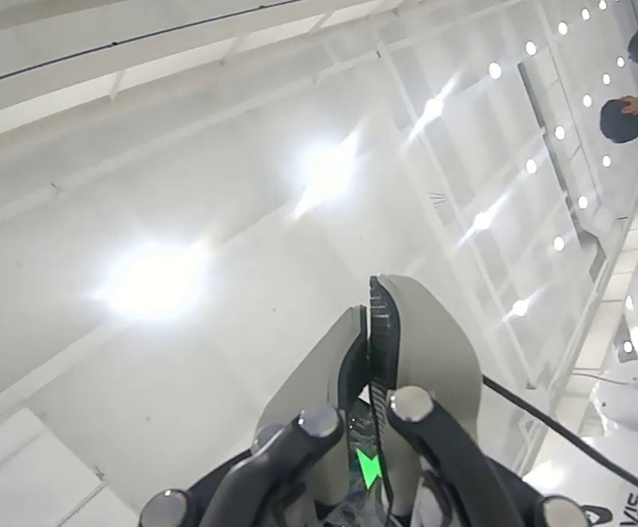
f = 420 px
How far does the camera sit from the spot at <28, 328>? Estimated at 17.1 feet.
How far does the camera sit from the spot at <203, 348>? Estimated at 18.5 feet.
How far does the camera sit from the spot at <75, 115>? Estimated at 18.1 feet.
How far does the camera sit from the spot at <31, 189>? Estimated at 17.6 feet.
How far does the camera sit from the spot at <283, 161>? Estimated at 19.5 feet.
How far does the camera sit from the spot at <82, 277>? Estimated at 17.7 feet.
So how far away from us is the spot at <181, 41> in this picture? Close to 17.8 feet.
